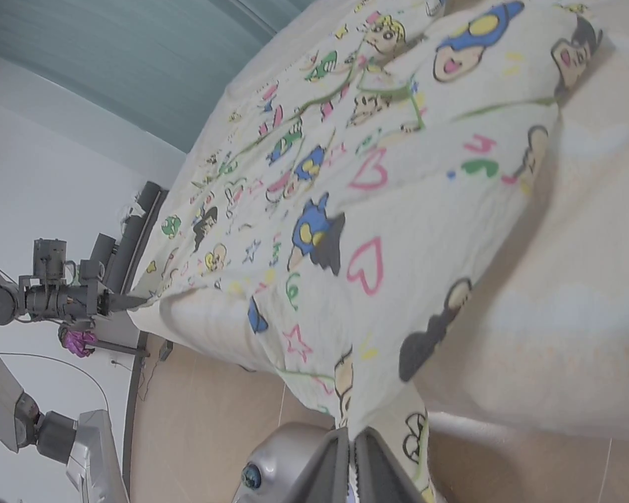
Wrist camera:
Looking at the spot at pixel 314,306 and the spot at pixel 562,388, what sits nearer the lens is the spot at pixel 562,388.
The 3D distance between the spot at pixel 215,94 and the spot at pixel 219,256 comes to 209.1 centimetres.
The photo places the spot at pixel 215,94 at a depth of 183.8 centimetres.
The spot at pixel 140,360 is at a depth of 204.9 centimetres.
